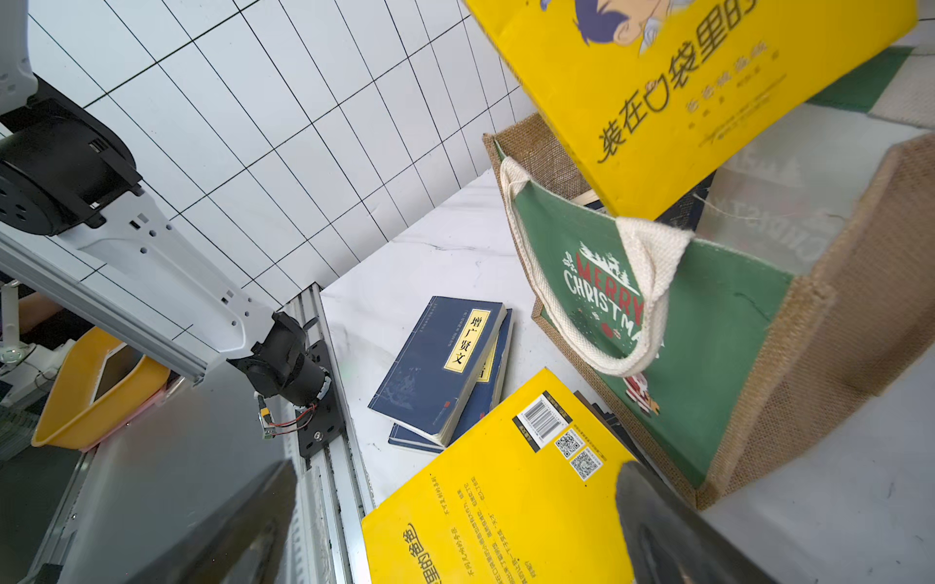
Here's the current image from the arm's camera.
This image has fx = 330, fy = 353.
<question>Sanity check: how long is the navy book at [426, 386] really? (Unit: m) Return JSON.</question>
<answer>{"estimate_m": 0.182}</answer>
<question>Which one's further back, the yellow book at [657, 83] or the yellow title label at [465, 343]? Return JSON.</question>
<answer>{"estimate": "yellow title label"}</answer>
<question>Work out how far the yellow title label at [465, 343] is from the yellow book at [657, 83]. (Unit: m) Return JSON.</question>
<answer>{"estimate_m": 0.321}</answer>
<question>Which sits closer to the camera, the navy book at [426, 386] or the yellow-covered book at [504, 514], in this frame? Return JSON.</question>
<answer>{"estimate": "yellow-covered book"}</answer>
